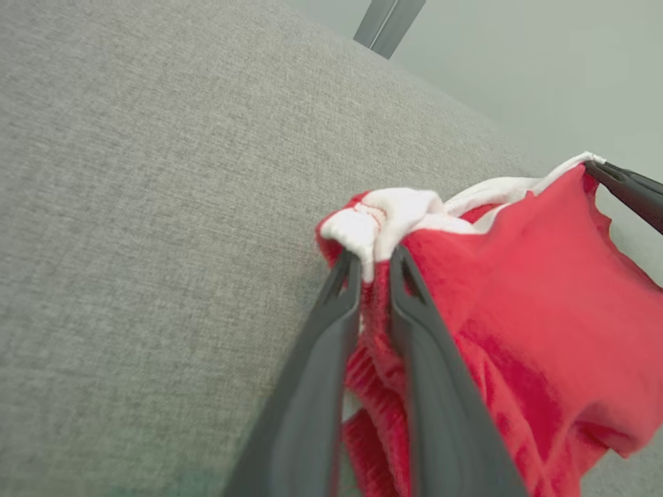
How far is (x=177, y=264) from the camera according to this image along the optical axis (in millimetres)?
117

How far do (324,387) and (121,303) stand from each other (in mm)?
75

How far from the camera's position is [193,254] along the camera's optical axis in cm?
12.1

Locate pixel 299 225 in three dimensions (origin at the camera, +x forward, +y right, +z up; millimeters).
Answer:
(144, -13, 10)

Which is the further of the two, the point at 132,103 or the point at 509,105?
the point at 509,105

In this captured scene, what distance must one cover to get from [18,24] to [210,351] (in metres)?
0.156

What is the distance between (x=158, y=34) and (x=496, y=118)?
2.111 feet

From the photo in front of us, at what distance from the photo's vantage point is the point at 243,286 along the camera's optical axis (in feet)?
0.401

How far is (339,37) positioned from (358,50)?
0.69 inches

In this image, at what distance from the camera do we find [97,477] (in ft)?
0.283

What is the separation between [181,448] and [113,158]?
0.099 m

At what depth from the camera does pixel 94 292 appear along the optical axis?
104mm

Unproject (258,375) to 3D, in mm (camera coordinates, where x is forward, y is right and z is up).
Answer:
(111, -23, -40)

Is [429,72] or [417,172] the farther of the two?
[429,72]

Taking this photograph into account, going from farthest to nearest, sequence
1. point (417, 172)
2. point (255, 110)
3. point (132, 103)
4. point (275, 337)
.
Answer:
point (417, 172), point (255, 110), point (132, 103), point (275, 337)

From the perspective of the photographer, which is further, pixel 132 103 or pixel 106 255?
pixel 132 103

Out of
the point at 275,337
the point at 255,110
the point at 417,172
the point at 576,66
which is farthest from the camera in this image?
the point at 576,66

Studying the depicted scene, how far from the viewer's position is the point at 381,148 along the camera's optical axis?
0.195 meters

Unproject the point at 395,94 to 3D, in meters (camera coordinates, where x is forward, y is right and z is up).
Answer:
(0.241, 0.048, 0.115)

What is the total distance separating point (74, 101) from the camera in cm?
13.0

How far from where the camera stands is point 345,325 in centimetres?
7.4

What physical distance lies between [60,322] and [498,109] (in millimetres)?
719

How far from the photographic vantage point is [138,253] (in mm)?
114
